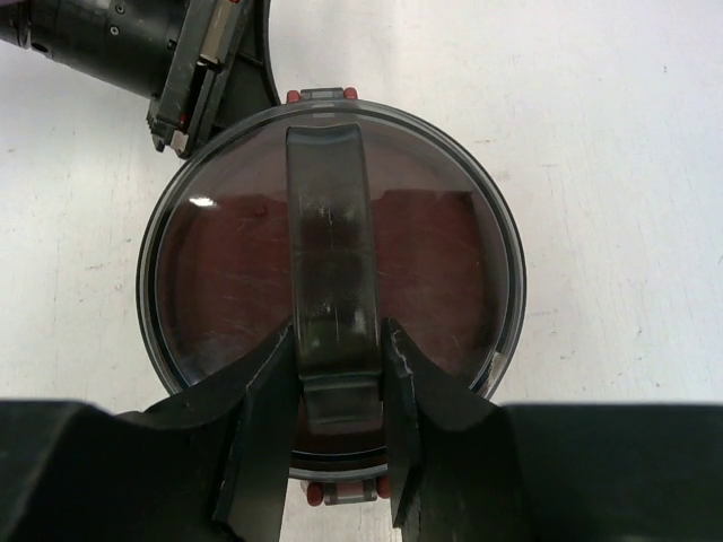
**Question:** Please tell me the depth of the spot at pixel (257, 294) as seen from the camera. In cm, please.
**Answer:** 15.9 cm

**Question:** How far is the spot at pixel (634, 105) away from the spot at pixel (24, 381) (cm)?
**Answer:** 49.1 cm

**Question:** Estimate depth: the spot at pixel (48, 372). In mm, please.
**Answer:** 291 mm

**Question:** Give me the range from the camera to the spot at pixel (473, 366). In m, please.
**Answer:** 0.156 m

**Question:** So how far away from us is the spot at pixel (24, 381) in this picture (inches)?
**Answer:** 11.4 in

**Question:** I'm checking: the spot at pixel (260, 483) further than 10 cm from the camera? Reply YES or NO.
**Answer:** NO

